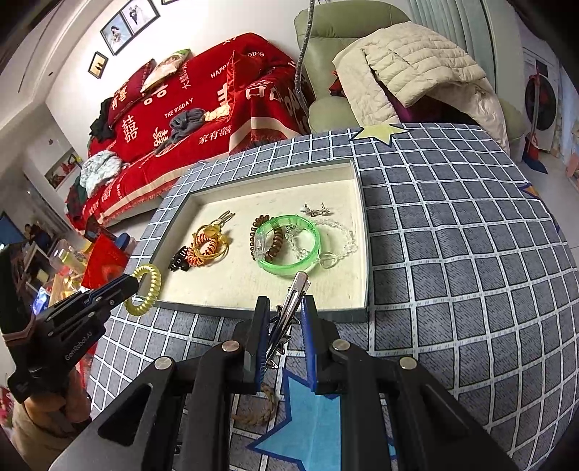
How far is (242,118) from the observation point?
33.01 inches

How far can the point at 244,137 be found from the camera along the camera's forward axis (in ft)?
2.934

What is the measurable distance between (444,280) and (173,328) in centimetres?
31.3

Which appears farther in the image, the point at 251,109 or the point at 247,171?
the point at 251,109

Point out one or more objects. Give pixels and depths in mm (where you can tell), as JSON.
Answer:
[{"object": "braided brown bracelet", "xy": [269, 409]}, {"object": "silver hair clip", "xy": [295, 294], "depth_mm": 123}, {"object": "clear bead bracelet", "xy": [337, 236]}, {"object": "checked tablecloth", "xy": [452, 254], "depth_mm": 184}]

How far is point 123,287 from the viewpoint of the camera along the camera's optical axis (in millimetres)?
174

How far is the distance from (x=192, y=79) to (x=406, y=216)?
174.5 centimetres

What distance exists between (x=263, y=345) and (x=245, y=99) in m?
0.973

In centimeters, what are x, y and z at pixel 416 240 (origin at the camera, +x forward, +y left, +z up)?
(21.0, -14.4, 0.8)

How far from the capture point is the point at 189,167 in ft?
3.583

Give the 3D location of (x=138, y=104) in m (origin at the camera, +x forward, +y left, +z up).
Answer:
(1.334, 1.269, 1.256)

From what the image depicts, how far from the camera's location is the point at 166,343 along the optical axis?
23.5 centimetres

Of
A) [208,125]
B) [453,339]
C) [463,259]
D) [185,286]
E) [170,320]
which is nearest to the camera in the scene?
[453,339]

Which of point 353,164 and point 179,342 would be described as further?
point 353,164

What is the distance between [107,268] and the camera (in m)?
0.505

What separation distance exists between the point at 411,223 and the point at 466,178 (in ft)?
0.458

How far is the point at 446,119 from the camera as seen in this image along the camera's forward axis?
0.450 m

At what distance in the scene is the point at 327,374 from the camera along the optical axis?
6.8 centimetres
